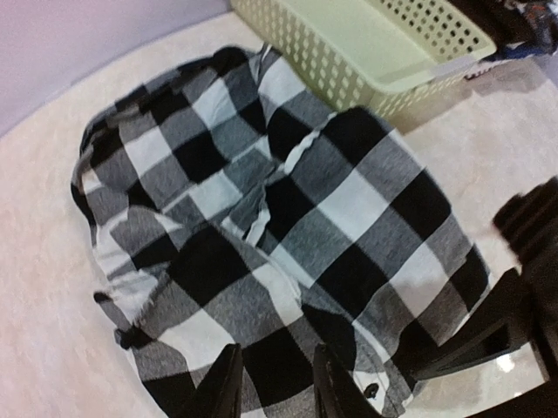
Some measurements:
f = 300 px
Tell me which of the surface at column 237, row 184 and the surface at column 337, row 134 sits nearer to the lens.
Answer: For the surface at column 237, row 184 versus the surface at column 337, row 134, closer to the camera is the surface at column 337, row 134.
Tell me which of the surface at column 166, row 297 and the surface at column 248, row 211 sits nearer to the lens.
Answer: For the surface at column 166, row 297 versus the surface at column 248, row 211, closer to the camera is the surface at column 166, row 297.
distance from the surface at column 237, row 184 to the surface at column 321, row 270?
Answer: The straight-line distance between the surface at column 237, row 184 and the surface at column 321, row 270 is 10.6 cm.
What is the distance between the camera and the surface at column 321, row 270?
Answer: From where the picture was taken, the surface at column 321, row 270 is about 20.4 cm away.
What's the depth of the surface at column 411, row 87 in this frame?
Answer: The distance between the camera and the surface at column 411, row 87 comes out to 20.4 cm.
